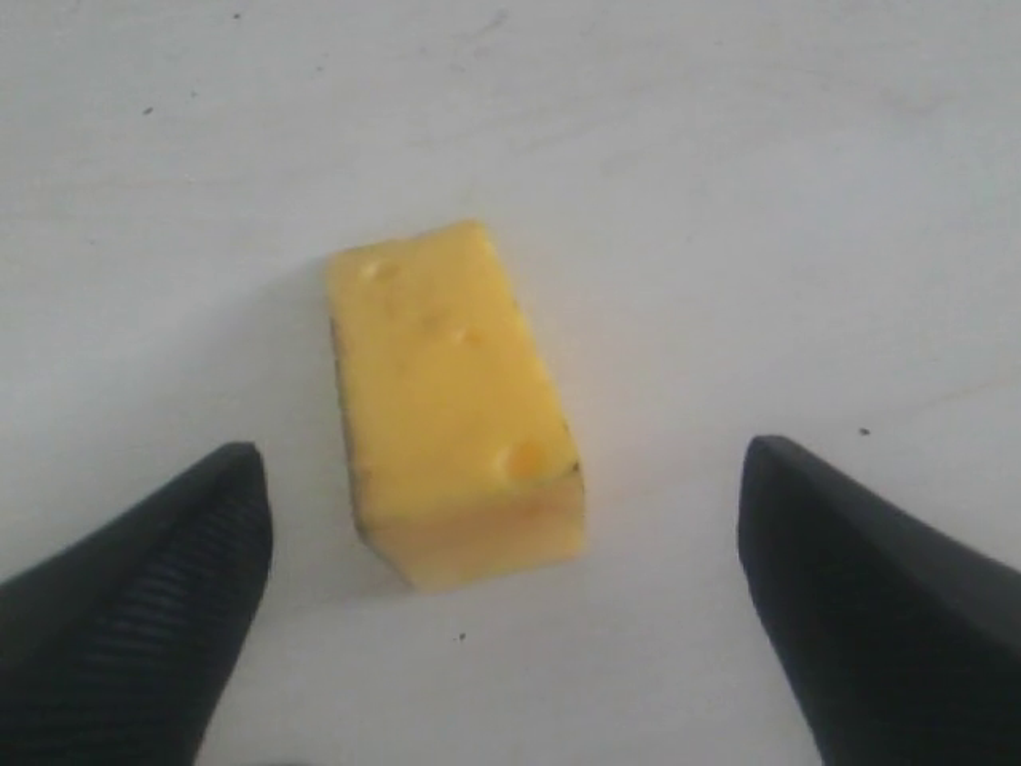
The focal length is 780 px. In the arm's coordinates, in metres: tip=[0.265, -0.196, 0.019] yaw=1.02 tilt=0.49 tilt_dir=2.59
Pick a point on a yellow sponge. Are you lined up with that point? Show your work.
Yellow sponge: at (455, 407)
Going straight down, the gripper lands at: (517, 549)
Gap right in the picture ≈ -0.011 m
Gap up in the picture ≈ 0.023 m
Picture right, in the arm's axes = (cos(yaw), sin(yaw)) = (cos(1.02), sin(1.02)) = (0.523, 0.852)
Picture up, in the arm's axes = (-sin(yaw), cos(yaw)) = (-0.852, 0.523)
Move = gap right * picture right + gap up * picture up = -0.011 * (0.523, 0.852) + 0.023 * (-0.852, 0.523) = (-0.025, 0.003) m
Target = tip + move = (0.265, -0.196) + (-0.025, 0.003) = (0.240, -0.193) m
Distance to move = sqrt((-0.025)^2 + 0.003^2) = 0.025 m
Lined up (within 0.02 m)? 0.025 >= 0.02, so no
